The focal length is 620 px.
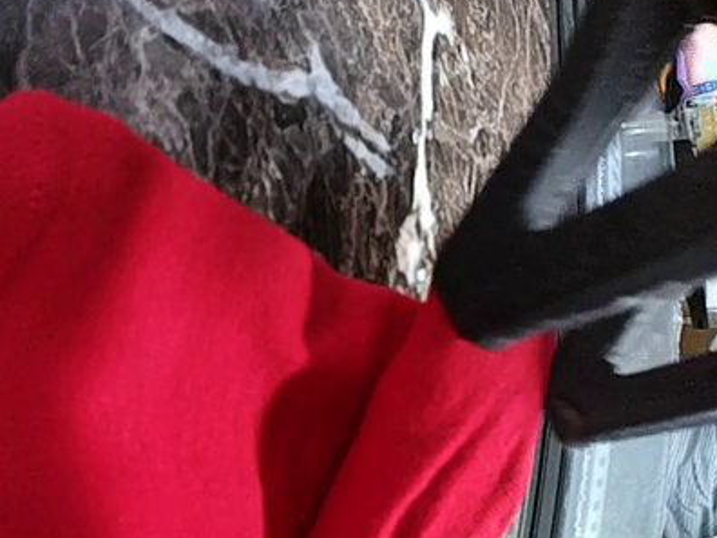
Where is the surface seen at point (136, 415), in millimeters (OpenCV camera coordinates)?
(-24, 16, 63)

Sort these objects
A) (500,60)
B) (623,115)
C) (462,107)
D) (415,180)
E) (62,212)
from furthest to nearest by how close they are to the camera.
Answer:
(500,60) > (462,107) > (415,180) > (623,115) > (62,212)

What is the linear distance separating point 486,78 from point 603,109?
10.7 cm

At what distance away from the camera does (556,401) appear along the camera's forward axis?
100 millimetres

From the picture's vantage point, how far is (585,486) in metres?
0.25

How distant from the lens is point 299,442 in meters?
0.08

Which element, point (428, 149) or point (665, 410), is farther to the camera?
point (428, 149)

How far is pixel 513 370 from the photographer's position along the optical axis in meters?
0.09

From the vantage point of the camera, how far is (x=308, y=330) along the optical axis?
88 mm

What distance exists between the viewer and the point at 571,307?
7.1 cm

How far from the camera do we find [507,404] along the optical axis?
3.52 inches

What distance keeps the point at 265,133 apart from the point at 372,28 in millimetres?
45

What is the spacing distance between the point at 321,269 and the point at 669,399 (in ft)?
0.20

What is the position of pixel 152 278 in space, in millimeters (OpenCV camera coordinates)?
(-23, 1, 66)

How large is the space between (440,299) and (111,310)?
44mm

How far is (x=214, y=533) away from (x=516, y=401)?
0.05m

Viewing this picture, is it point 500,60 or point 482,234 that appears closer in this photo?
point 482,234

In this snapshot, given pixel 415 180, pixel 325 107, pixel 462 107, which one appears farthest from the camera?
pixel 462 107

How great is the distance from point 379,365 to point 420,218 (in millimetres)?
52

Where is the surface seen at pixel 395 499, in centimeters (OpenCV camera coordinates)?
(0.5, 3.1, 8.0)

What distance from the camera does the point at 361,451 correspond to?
8.4 cm

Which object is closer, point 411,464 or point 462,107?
point 411,464

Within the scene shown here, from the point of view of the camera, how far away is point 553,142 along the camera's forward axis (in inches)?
3.08
